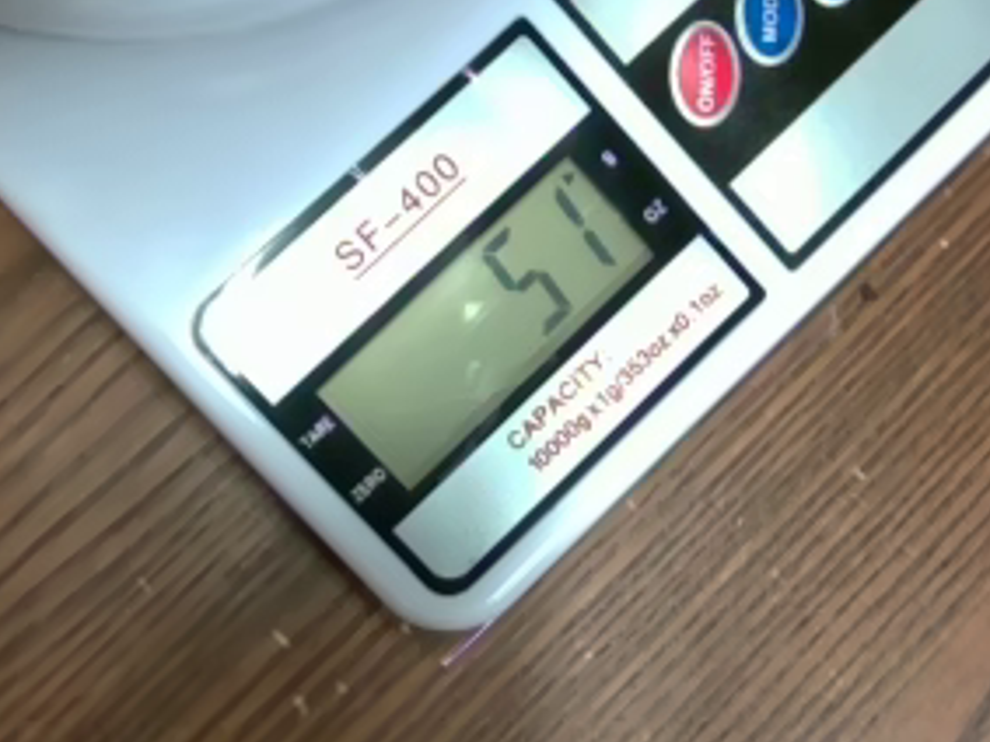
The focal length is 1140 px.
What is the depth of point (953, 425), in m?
0.189
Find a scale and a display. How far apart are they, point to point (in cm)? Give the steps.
Scale: at (453, 138), depth ≈ 16.5 cm
Display: at (540, 274), depth ≈ 16.7 cm
Gap in the image plane ≈ 2.3 cm
Depth gap = 16.7 − 16.5 = 0.2 cm
Straight-line distance = √(gap in the image plane² + depth gap²) = √(2.3² + 0.2²) = 2.3 cm
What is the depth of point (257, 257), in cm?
16.1
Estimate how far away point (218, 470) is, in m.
0.179
